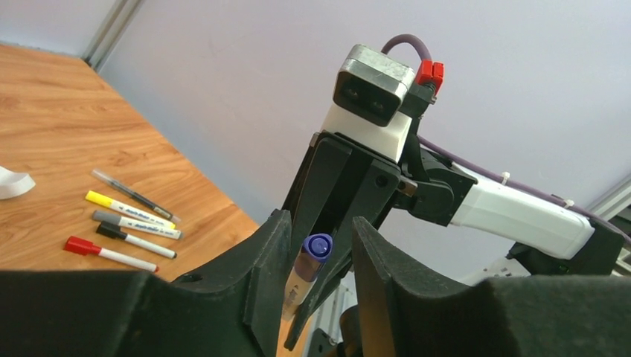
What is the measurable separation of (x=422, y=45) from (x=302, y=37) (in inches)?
19.08

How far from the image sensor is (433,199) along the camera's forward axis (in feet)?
0.972

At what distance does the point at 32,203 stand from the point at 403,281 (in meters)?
0.453

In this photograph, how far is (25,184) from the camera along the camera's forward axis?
343mm

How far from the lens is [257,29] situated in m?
0.674

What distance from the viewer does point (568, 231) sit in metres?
0.360

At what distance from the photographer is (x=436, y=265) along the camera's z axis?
728 millimetres

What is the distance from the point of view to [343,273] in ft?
0.760

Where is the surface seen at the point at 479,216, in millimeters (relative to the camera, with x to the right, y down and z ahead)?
(166, 37, 335)

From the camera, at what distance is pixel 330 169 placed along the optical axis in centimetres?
20.6

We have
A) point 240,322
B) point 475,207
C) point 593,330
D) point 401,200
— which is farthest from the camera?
point 475,207

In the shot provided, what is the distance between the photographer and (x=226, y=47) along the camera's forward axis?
69.1 centimetres

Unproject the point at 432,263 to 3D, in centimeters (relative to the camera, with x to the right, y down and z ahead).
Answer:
(25.3, 18.6, 72.8)

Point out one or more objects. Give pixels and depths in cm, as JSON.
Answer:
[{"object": "yellow-capped pen", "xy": [127, 210], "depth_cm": 44.4}]

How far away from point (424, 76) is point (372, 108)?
3.9 centimetres

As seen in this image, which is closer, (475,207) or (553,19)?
(475,207)

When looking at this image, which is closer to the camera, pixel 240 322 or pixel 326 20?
pixel 240 322

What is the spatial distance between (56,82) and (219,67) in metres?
0.292
